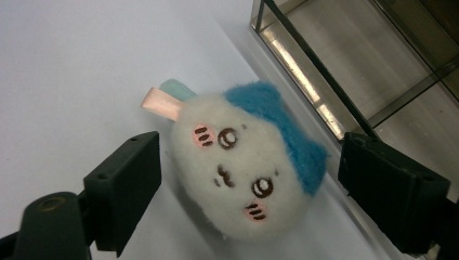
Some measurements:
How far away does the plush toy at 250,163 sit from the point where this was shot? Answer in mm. About 82 millimeters.
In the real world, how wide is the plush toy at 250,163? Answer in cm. About 6.4 centimeters.
